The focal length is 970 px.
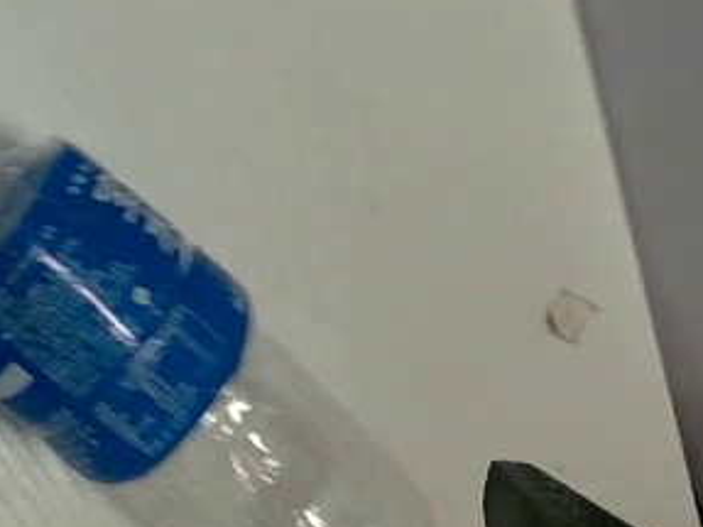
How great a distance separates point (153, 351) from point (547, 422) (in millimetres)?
250

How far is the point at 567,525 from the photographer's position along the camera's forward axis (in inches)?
4.47

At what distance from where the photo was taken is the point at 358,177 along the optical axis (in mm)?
358

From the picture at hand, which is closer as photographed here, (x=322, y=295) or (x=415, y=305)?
(x=322, y=295)

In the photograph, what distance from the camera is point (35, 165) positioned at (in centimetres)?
23.0

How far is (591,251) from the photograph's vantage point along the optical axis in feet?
1.461

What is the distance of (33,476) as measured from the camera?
0.927ft

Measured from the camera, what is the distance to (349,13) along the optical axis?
1.150 feet

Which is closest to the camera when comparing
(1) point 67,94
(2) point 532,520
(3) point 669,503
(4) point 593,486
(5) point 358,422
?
(2) point 532,520

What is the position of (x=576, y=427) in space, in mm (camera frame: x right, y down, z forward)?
(103, 76, 448)

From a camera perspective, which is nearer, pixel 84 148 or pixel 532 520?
pixel 532 520

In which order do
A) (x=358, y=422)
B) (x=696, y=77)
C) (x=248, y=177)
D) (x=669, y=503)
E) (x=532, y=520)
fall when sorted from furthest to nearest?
(x=669, y=503)
(x=696, y=77)
(x=358, y=422)
(x=248, y=177)
(x=532, y=520)

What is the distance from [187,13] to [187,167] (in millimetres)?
48

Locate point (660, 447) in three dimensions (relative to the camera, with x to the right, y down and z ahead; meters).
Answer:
(0.154, 0.093, 0.491)

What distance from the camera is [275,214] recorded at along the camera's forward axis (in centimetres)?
33.5

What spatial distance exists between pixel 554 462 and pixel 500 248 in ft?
0.348

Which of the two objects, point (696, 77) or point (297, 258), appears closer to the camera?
point (297, 258)

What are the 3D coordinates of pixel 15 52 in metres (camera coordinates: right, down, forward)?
(-0.096, -0.060, 0.274)

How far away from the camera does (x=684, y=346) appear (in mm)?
473

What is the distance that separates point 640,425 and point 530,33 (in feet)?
0.650

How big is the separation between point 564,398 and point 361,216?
5.73 inches

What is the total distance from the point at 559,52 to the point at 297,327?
17.0 centimetres

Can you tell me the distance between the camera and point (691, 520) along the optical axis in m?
0.515
